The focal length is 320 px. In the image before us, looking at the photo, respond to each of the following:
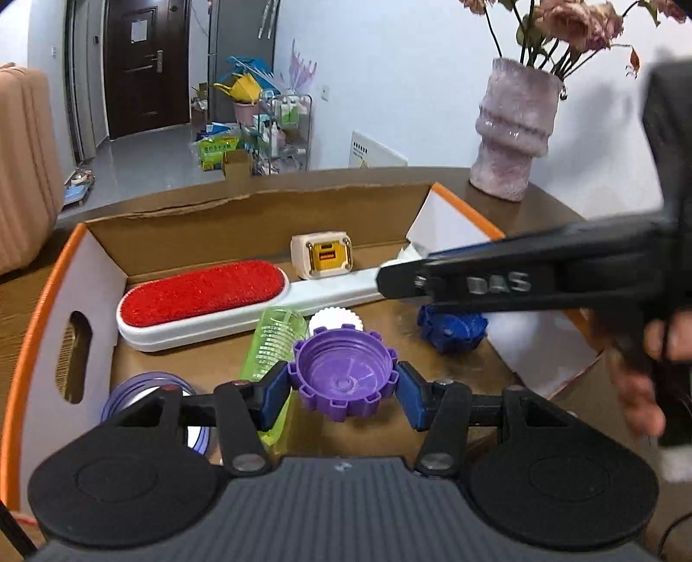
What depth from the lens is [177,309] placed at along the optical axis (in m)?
0.189

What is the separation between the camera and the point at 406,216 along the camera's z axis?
11.91 inches

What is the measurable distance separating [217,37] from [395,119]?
6.500ft

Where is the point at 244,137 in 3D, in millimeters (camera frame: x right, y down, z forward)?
(-763, -1153, 2178)

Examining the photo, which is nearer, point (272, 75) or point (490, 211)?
point (490, 211)

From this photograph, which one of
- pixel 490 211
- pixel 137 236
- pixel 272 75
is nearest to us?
pixel 137 236

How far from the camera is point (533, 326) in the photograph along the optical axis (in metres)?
0.201

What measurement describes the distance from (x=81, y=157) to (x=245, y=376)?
148.43 inches

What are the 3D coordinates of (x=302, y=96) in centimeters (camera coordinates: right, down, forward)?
(-24.1, -111.1, 161.7)

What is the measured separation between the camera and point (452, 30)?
2.241 feet

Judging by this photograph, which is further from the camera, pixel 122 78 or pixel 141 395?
pixel 122 78

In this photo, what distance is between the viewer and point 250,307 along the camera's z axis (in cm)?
20.5

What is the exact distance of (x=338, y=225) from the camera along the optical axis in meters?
0.278

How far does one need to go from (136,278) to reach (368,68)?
4.199ft

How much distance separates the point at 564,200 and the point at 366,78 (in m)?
0.972

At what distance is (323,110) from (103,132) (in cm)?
338.1

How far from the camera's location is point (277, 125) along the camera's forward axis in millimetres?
1673

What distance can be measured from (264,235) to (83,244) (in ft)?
0.495

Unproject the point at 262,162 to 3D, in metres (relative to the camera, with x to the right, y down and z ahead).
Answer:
(-0.525, -0.809, 1.904)

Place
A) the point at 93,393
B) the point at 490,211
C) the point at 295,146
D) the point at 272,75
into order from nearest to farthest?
the point at 93,393 < the point at 490,211 < the point at 295,146 < the point at 272,75

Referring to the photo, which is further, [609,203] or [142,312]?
[609,203]

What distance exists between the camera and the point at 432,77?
82.7cm

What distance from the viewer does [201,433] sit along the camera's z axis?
153 mm
